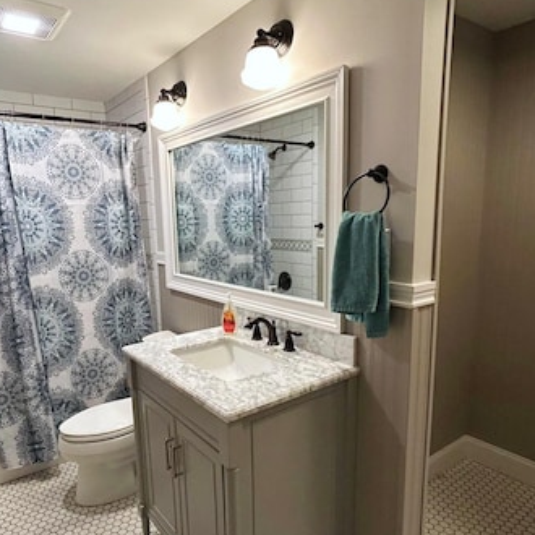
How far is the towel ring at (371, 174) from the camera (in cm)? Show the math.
Edge pixels: (380, 163), (380, 213)
True span ≈ 15.4 cm
Span in pixels = 213 − 163 = 50 px
Focal length ≈ 420 px
Distance from the camera = focal length × true span / span in pixels = 420 × 15.4 / 50 = 129.4 cm
